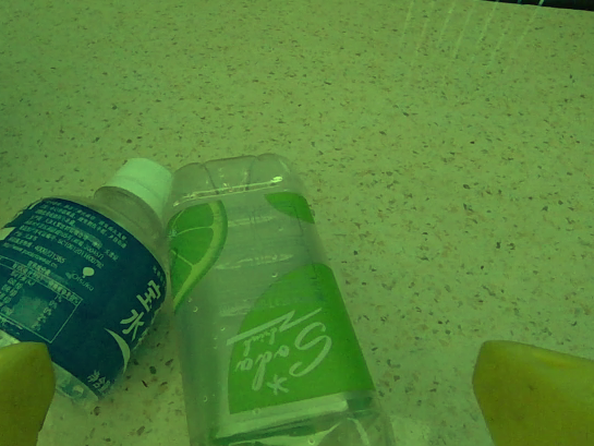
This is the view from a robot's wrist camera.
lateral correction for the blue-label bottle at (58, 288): left
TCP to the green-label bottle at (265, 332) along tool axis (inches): 0.9
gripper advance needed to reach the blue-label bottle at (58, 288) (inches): 1.4
